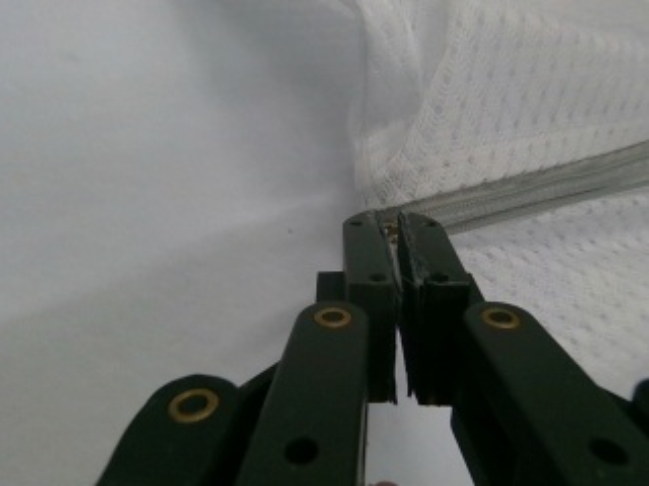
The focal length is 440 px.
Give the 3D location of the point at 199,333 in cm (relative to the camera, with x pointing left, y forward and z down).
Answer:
(3.6, 12.9, 2.6)

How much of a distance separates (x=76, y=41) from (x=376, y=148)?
11.1 cm

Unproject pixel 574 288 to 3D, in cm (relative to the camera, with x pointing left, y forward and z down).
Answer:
(-10.8, 18.4, 2.0)

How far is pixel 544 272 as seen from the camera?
184 millimetres

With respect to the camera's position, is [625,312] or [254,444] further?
[625,312]

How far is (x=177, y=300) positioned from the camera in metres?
0.13

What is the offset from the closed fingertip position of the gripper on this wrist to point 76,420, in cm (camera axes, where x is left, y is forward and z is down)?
(7.7, 0.1, 4.2)

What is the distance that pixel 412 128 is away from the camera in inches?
7.04

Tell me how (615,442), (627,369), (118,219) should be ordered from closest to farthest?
(615,442)
(118,219)
(627,369)

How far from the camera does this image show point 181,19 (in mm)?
170

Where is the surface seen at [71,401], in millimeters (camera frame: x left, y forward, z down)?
(64, 113, 40)

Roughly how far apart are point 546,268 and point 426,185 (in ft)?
0.21

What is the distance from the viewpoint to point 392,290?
82 mm

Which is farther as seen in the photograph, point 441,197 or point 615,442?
point 441,197

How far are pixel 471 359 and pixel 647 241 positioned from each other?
0.19 metres

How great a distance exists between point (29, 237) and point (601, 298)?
0.21 meters

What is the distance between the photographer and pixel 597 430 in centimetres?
5.0

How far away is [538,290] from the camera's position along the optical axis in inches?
7.08

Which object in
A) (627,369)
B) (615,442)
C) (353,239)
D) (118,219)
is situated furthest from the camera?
(627,369)

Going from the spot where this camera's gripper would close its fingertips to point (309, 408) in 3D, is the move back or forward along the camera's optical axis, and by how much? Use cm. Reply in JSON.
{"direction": "back", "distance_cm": 5.5}

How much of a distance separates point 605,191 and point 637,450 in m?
0.19

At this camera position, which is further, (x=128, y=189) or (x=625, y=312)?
(x=625, y=312)

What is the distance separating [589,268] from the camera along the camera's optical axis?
190 mm

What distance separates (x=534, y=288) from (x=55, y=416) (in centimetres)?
17.0

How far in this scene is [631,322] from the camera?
183mm

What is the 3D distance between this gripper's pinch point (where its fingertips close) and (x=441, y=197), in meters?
0.07

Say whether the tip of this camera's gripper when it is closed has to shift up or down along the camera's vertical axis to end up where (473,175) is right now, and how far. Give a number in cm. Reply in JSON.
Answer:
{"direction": "up", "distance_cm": 3.1}
